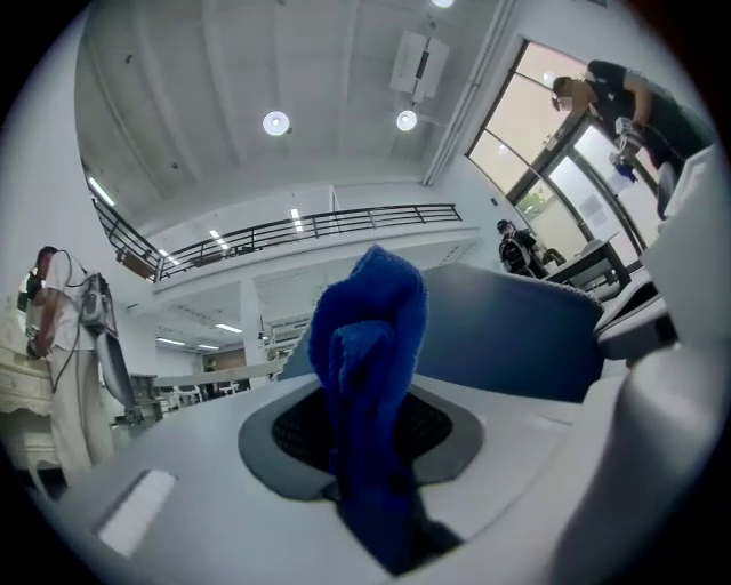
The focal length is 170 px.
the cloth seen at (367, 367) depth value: 0.07m
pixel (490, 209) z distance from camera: 3.37m
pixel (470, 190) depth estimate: 3.74m
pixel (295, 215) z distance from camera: 5.48m
